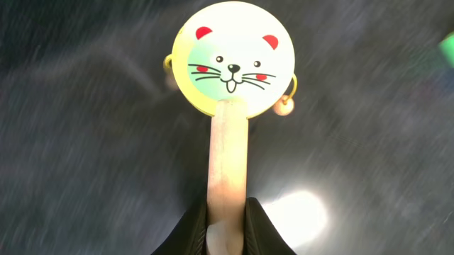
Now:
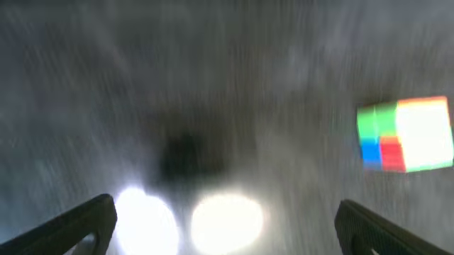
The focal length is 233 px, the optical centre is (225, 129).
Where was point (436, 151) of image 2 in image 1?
out of view
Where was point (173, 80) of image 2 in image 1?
hidden
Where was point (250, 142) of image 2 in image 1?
[324, 103]
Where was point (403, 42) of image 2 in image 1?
out of view
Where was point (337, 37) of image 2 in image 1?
out of view
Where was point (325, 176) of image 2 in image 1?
[423, 113]
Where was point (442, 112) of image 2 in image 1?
out of view
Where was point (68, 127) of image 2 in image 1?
[134, 147]
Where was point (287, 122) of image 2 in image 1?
[357, 68]
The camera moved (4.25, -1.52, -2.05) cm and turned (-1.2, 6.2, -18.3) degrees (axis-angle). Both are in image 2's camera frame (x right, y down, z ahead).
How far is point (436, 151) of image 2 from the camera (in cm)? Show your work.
In image 1: out of view, so can't triangulate
Depth by eye: about 20.4 cm
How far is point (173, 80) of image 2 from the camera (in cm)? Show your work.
In image 1: hidden, so can't triangulate
Depth by eye: about 22.0 cm
